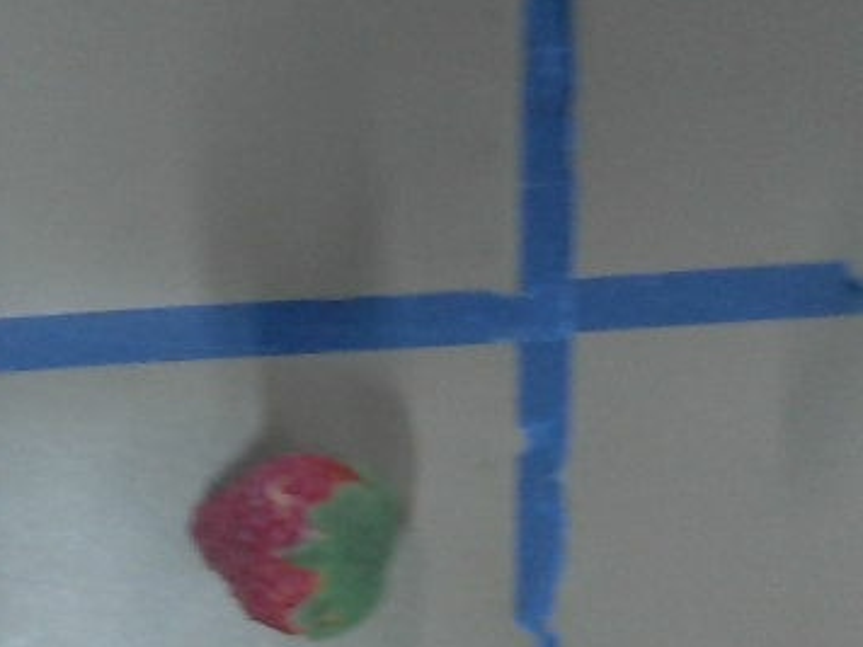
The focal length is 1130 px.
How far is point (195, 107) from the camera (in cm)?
19.2
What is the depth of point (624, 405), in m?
0.21
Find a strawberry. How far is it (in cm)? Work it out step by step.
Pixel: (296, 534)
Opposite edges: (253, 471), (366, 613)
Apparent span = √((366 − 253)² + (613 − 471)²) = 181 px
Real span ≈ 3.1 cm
Distance = focal length × real span / apparent span = 1130 × 3.1 / 181 = 19.4 cm
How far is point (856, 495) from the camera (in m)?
0.21
